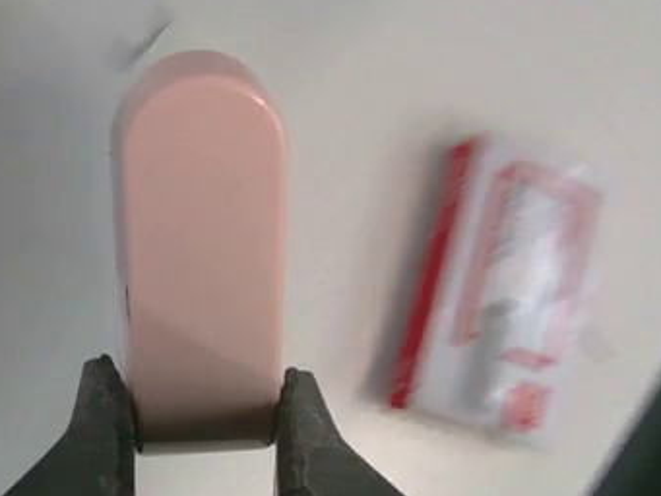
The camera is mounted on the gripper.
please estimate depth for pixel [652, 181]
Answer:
9.3in
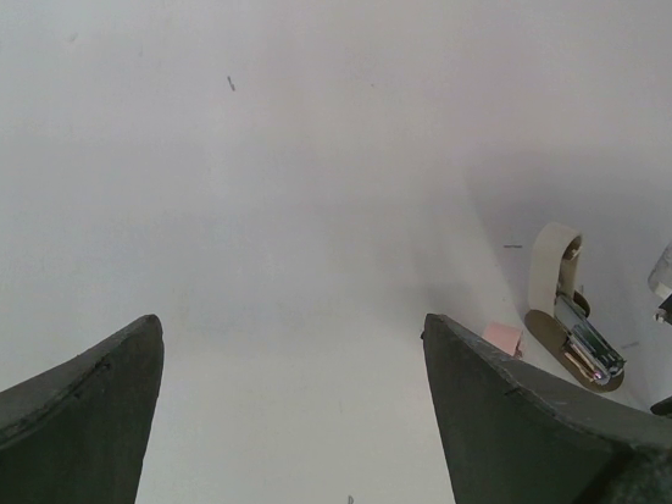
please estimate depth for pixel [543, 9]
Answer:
17.3in
